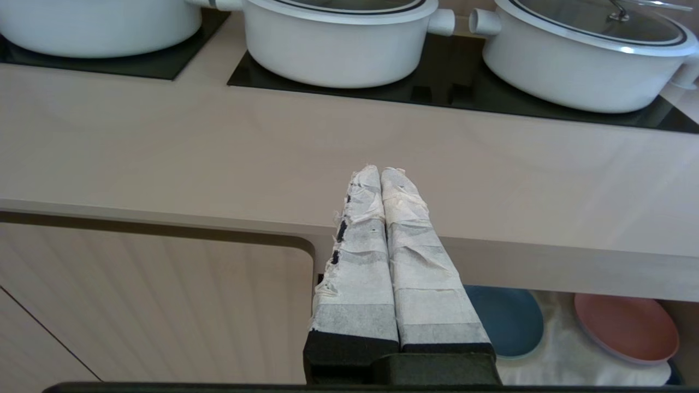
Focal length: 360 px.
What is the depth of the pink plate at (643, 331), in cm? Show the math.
Actual span: about 19.5 cm
Edge pixels: (581, 326), (678, 334)
Apparent span = sqrt((678 - 581)^2 + (334 - 326)^2) = 97 px
Distance from the camera = focal length * actual span / apparent span = 360 * 19.5 / 97 = 72.4 cm
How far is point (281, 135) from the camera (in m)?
0.470
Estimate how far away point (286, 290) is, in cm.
43.5
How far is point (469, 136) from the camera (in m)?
0.519
